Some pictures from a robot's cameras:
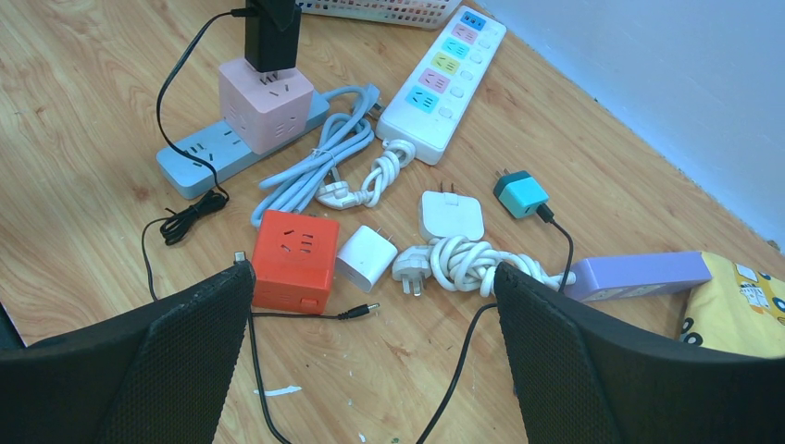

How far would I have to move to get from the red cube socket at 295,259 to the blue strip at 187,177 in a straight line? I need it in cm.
13.3
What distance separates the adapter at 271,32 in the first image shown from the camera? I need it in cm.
30.2
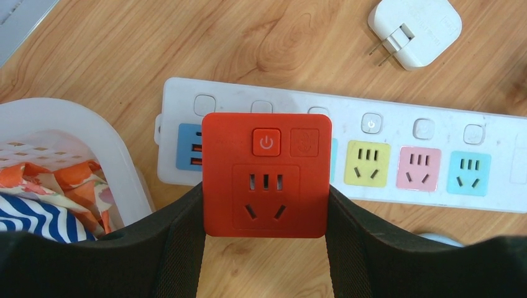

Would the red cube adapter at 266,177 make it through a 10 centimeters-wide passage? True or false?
true
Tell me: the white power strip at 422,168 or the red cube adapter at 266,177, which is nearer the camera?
red cube adapter
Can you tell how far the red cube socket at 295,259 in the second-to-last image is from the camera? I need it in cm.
29.0
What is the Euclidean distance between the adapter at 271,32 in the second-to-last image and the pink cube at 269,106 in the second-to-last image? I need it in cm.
5.6
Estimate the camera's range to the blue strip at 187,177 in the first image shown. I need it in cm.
34.0
